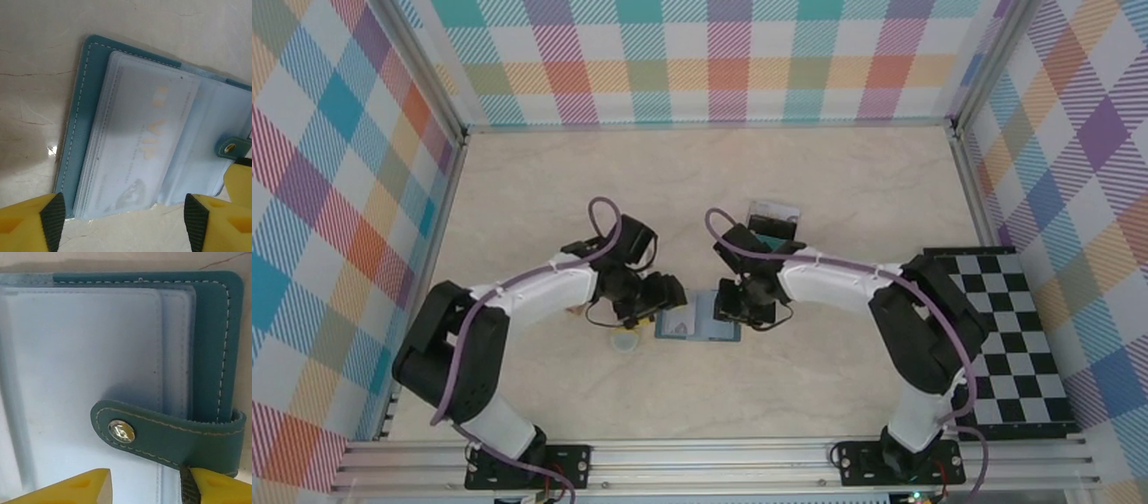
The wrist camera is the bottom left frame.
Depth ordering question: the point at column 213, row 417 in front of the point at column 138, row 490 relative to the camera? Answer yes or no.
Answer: Yes
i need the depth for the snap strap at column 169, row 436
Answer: 0.086 meters
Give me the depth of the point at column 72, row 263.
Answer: 0.093 meters
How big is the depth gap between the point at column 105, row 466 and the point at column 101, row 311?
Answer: 0.023 meters
